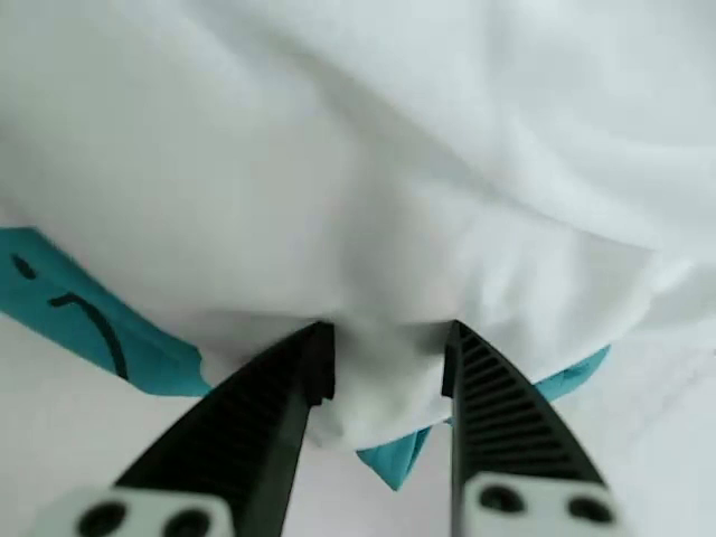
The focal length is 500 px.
**Can you tell me which is farther away, point [207, 473] or point [28, 515]? Tell me briefly.**
Probably point [28, 515].

**How far off is point [15, 420] from whoever took this picture in centimeters? Tell me briefly.**
The camera is 15.8 cm from point [15, 420].

**how far away is point [145, 442] from the camera in this shot
Measure in centimeters. Tell me briefly.**
It's 16.7 cm away.

**Which is closer: point [234, 388], point [624, 324]? Tell me briefly.**
It's point [234, 388].

